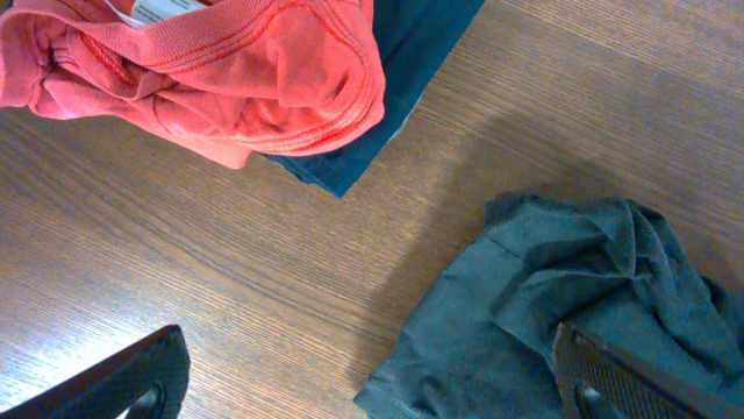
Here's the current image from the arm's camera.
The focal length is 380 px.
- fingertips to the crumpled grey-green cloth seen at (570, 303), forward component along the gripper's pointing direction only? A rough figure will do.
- Around 13 centimeters to go.
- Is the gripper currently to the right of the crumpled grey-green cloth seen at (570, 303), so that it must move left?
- no
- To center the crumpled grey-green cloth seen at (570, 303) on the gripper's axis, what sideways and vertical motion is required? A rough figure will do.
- It's 13 centimeters to the right and 10 centimeters down.
